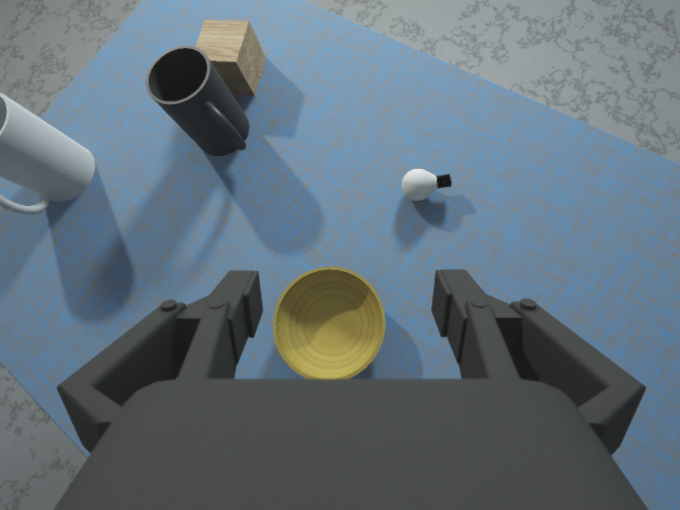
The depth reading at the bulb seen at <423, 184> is 368 mm.
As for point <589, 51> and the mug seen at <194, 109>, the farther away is point <589, 51>.
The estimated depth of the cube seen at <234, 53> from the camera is 415 mm.
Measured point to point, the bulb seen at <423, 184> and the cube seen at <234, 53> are 254 mm apart.
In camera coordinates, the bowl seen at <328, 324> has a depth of 373 mm.
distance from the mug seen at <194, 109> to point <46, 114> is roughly 298 mm
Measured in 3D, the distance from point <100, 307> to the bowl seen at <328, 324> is 263 mm.
